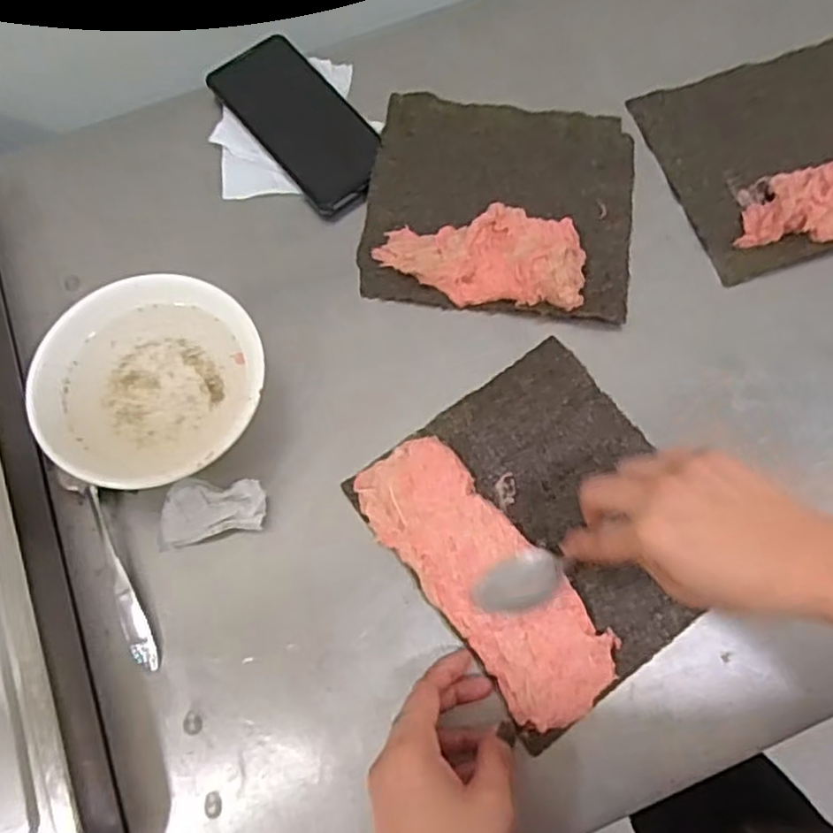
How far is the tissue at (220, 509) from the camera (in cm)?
45.0
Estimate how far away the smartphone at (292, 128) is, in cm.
55.6
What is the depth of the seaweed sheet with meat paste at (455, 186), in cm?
52.3
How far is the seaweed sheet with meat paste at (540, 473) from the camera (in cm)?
44.6
